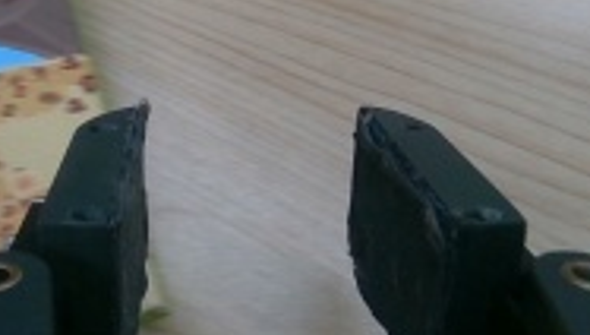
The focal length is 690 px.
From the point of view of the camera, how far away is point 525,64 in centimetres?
16.2

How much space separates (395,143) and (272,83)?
0.072 meters

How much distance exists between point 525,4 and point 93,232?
13.2cm

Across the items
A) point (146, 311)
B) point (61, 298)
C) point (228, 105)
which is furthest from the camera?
point (228, 105)

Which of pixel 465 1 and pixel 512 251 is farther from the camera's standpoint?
pixel 465 1

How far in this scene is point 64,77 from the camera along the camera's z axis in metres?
0.135

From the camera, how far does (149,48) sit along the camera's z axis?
162 millimetres

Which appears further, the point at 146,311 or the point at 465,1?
the point at 465,1

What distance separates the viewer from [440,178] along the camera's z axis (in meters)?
0.082

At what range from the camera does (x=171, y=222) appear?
0.470ft

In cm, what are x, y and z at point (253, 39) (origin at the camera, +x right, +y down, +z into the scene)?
(-1.0, -3.1, 16.4)

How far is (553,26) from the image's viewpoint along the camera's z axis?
0.166m

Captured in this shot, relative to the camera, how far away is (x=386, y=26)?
0.544 ft

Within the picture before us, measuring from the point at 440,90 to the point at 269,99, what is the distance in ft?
0.124

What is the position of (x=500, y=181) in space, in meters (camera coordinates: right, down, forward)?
(0.041, 0.003, 0.149)

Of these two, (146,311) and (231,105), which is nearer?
(146,311)

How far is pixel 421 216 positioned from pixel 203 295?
68 millimetres

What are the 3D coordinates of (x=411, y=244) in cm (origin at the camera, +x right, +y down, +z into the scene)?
(1.3, 0.9, 8.4)

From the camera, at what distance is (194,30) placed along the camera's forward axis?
6.49 inches

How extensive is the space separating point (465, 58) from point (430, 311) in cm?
9.5

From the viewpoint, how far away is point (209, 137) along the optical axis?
152mm

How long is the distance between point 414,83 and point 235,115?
41 millimetres

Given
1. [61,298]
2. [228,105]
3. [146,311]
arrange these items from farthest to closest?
[228,105], [146,311], [61,298]
